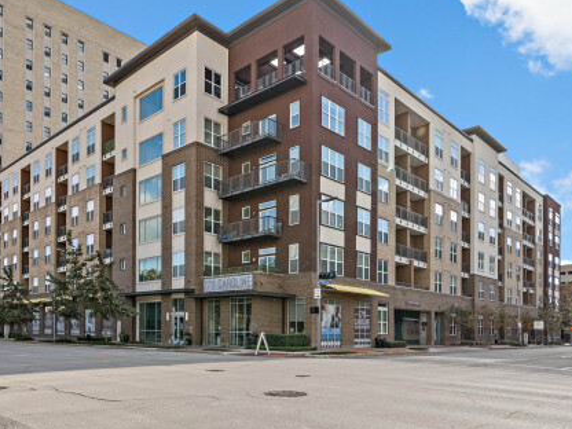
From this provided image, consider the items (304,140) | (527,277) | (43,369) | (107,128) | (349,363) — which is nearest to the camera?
(43,369)

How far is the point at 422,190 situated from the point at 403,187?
3.83 m

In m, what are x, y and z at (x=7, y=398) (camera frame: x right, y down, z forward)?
(-5.61, 3.69, 10.62)

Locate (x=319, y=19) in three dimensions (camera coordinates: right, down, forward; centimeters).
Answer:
(234, -1368, 3848)

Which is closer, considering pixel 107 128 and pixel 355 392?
pixel 355 392

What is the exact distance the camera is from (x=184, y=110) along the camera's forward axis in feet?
134

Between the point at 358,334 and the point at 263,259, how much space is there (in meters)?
9.12

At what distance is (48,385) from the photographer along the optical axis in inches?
499

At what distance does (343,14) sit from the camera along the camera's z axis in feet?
135

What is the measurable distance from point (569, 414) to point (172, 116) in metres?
37.0

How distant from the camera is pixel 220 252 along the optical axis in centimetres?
4112

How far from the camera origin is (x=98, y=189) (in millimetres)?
51188

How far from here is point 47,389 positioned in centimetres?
1193

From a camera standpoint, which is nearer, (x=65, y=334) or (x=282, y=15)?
(x=282, y=15)

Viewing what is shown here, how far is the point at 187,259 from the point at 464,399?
29.9 metres

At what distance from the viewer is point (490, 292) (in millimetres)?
61887

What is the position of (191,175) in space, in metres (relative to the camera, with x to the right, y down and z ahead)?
(-6.96, -2.89, 39.70)

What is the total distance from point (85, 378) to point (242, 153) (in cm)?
2859

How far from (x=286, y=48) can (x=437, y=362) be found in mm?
25348

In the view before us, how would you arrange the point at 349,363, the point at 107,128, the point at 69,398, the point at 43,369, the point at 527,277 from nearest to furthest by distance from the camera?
the point at 69,398
the point at 43,369
the point at 349,363
the point at 107,128
the point at 527,277

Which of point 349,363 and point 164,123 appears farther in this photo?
point 164,123

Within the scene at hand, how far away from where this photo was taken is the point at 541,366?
24593mm

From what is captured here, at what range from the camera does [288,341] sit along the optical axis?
1302 inches
